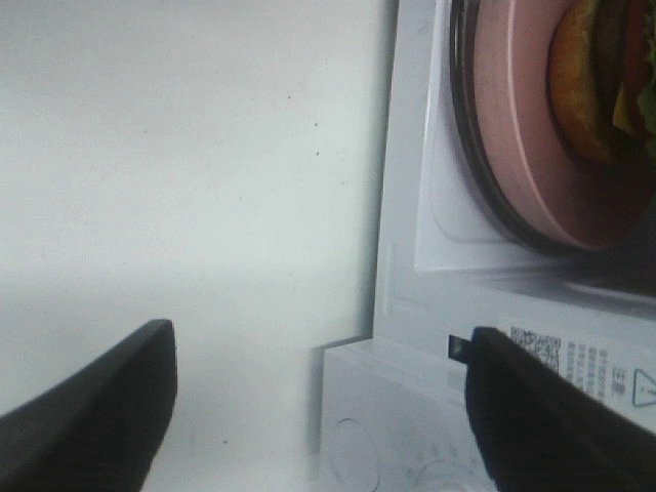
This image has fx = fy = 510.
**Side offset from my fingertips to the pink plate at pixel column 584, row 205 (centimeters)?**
Roughly 15.5 centimeters to the right.

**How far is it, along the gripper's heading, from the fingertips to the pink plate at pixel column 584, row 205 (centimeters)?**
18.4 centimeters from the fingertips.

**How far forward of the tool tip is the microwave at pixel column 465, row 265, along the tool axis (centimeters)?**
Still 15.9 centimeters.

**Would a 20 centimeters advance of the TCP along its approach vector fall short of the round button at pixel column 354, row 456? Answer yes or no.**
no

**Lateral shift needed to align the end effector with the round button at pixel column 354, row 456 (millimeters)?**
Probably 13 millimeters to the right.

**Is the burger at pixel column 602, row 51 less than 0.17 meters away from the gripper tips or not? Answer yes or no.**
no

